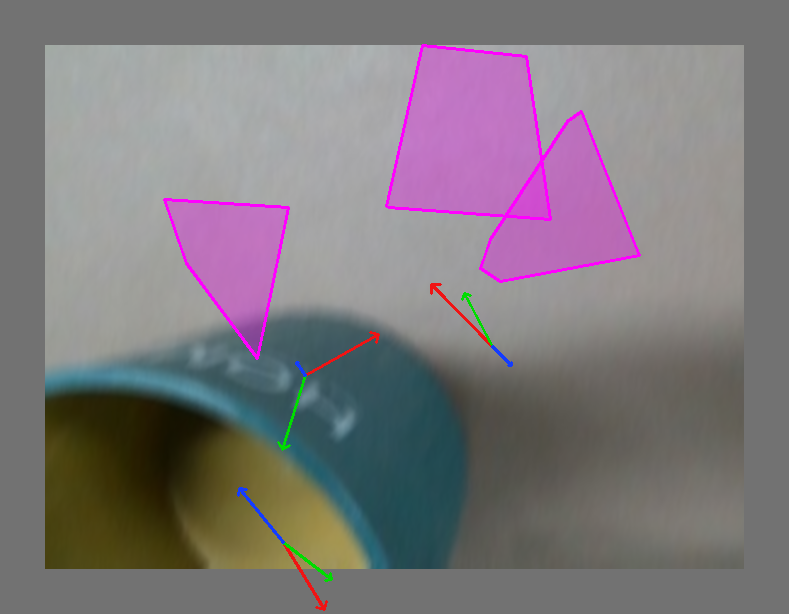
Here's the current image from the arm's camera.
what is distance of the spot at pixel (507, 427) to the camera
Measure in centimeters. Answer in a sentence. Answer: The spot at pixel (507, 427) has a depth from the camera of 22.0cm.
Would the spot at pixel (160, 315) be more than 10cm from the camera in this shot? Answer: yes
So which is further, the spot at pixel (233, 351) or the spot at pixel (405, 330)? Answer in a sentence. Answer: Of the spot at pixel (233, 351) and the spot at pixel (405, 330), the more distant from the viewpoint is the spot at pixel (405, 330).
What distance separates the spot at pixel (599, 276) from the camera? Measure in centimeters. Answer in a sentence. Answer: From the look of it, the spot at pixel (599, 276) is 21.3cm from the camera.
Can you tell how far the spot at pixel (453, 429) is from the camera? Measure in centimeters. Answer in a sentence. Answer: In camera coordinates, the spot at pixel (453, 429) has a depth of 21.1cm.
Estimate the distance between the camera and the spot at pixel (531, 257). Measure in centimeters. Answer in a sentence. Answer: In camera coordinates, the spot at pixel (531, 257) has a depth of 21.5cm.
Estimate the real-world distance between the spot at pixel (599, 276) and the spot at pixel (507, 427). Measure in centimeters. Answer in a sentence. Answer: The distance of the spot at pixel (599, 276) from the spot at pixel (507, 427) is about 4.1cm.
